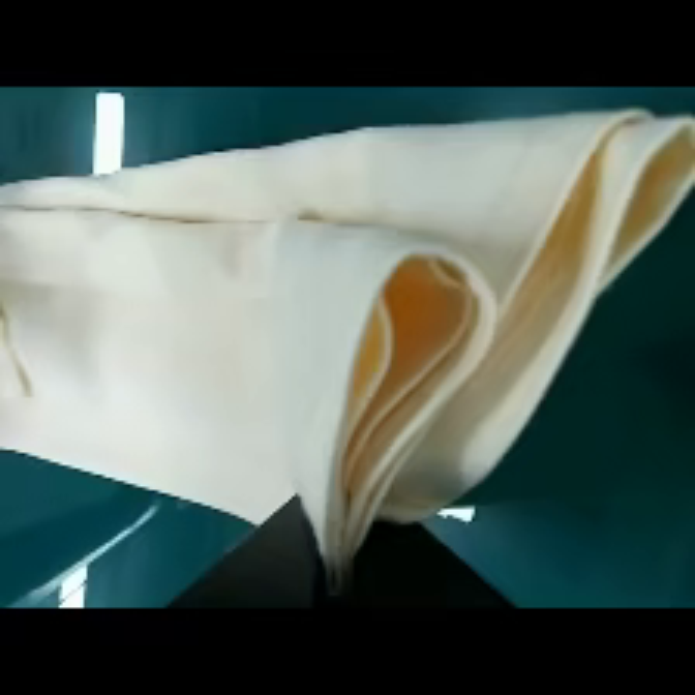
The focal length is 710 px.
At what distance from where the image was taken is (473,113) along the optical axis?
0.205 m

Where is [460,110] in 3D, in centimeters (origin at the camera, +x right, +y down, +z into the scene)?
(4.6, -8.0, 20.6)

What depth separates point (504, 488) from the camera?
0.690ft

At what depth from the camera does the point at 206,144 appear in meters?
0.216

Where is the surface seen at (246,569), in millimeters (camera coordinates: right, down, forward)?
(-9, 30, 117)

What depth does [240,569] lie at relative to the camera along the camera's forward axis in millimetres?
117

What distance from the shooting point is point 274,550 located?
124mm

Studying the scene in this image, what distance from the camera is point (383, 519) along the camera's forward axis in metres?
0.138

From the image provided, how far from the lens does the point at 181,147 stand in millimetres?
218

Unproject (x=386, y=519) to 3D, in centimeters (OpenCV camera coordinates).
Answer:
(1.6, 2.6, 13.8)

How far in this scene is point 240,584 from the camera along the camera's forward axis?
111 millimetres

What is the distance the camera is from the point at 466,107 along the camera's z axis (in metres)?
0.206
